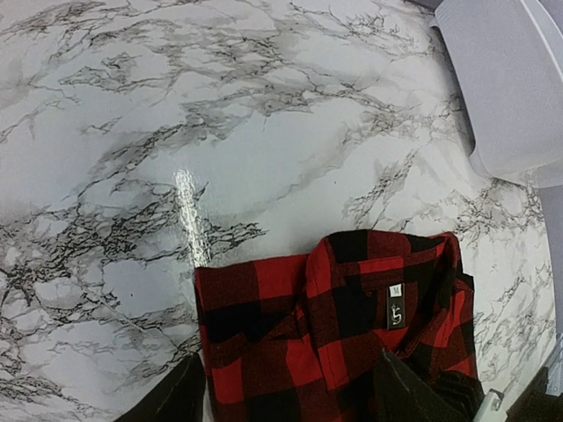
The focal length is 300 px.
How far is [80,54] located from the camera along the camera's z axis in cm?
19.1

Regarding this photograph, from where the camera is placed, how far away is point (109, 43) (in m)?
0.202

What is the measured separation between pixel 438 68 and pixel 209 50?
1.079 ft

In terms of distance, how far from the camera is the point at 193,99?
22.4cm

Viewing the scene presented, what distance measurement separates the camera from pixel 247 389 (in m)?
0.164

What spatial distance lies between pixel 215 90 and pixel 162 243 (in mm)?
135

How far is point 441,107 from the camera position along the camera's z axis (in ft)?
1.127

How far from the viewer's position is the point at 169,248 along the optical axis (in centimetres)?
20.0

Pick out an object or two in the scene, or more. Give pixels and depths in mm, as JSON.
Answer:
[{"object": "shirt", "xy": [334, 334], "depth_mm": 193}]

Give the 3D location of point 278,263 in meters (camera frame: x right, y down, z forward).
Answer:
(-0.006, 0.033, 0.209)

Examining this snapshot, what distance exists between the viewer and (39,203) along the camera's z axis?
0.167 metres

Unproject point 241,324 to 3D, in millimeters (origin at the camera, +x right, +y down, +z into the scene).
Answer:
(-30, 72, 187)

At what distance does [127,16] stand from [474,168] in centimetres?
44.6

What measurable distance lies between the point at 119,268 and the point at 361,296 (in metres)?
0.177

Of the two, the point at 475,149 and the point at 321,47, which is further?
the point at 475,149

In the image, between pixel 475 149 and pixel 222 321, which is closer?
pixel 222 321

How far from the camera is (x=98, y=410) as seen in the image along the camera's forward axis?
0.516ft

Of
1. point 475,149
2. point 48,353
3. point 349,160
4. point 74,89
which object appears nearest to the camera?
point 48,353
